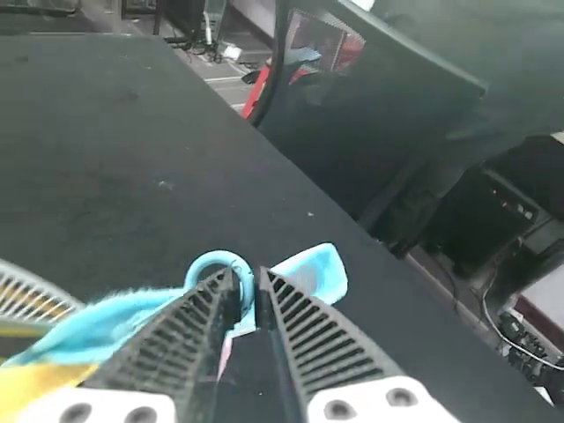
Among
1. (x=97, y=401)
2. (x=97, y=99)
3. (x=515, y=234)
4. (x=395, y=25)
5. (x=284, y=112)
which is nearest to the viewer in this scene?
(x=97, y=401)

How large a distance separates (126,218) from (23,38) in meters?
0.344

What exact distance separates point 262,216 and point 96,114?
24.5cm

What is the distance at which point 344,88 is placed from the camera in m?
0.840

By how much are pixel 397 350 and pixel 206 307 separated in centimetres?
37.9

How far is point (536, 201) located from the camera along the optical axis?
1.601m

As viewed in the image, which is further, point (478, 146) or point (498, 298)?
point (498, 298)

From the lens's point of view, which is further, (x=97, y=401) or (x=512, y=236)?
(x=512, y=236)

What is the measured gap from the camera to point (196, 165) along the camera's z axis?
50.9 centimetres

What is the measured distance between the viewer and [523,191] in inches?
64.24

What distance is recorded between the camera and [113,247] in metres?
0.389

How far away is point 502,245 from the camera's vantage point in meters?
1.665

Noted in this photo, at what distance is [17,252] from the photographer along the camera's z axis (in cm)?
35.1

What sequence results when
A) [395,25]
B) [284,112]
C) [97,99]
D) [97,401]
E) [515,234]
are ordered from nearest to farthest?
[97,401], [97,99], [395,25], [284,112], [515,234]

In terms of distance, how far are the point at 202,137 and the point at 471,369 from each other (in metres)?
0.436

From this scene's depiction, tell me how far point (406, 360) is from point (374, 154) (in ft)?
1.841

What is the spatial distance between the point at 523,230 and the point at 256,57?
70.11 inches

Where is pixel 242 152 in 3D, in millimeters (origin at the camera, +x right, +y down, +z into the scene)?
(-47, -75, 562)

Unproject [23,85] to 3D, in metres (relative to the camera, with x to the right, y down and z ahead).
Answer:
(-0.310, -0.147, 0.491)

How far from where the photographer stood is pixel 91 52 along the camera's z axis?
0.589 metres

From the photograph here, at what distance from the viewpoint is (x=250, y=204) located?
497 millimetres

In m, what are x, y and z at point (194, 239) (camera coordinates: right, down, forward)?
(-0.088, 0.036, 0.430)
